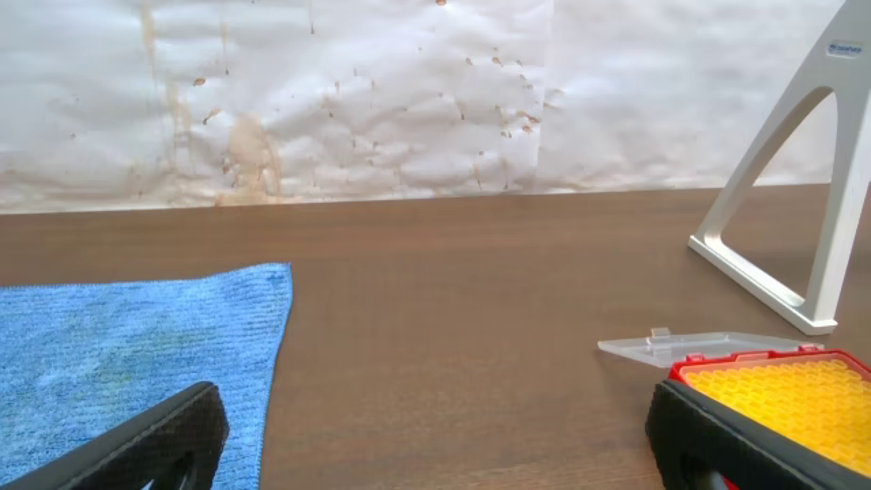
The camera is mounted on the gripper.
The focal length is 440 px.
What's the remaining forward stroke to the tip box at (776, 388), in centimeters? 13.1 cm.
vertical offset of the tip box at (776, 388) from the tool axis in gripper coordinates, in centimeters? It's 11.1 cm down.
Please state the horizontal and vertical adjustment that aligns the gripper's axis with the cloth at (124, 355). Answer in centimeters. Shift 24.7 cm left and 15.3 cm down.
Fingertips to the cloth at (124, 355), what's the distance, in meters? Around 0.341 m to the cloth at (124, 355).
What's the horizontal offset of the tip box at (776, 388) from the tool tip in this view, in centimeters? About 19.3 cm right.
